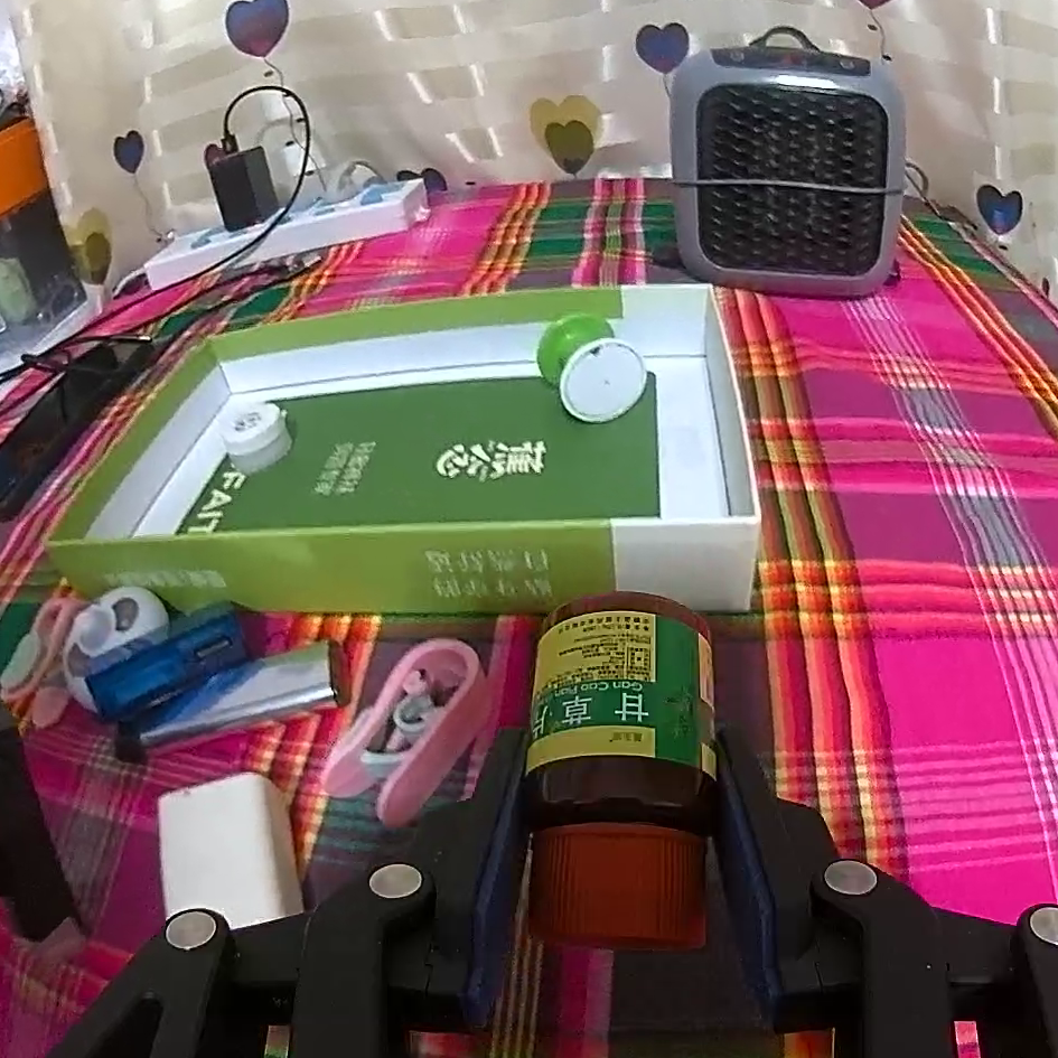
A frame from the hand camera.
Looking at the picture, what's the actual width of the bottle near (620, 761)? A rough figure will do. ~3 cm
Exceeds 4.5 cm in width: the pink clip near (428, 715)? No
